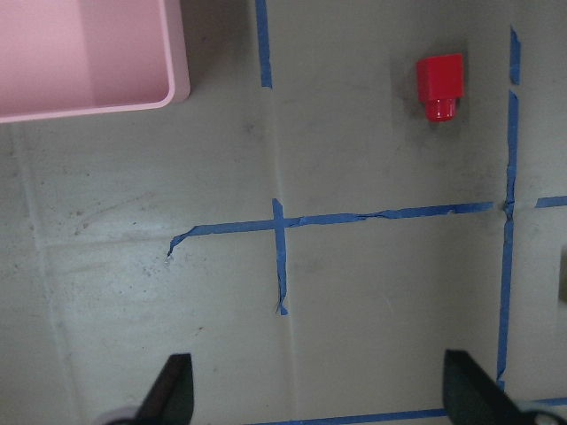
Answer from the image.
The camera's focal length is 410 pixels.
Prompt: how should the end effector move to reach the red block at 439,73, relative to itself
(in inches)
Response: 5 to the right, 6 up, 9 forward

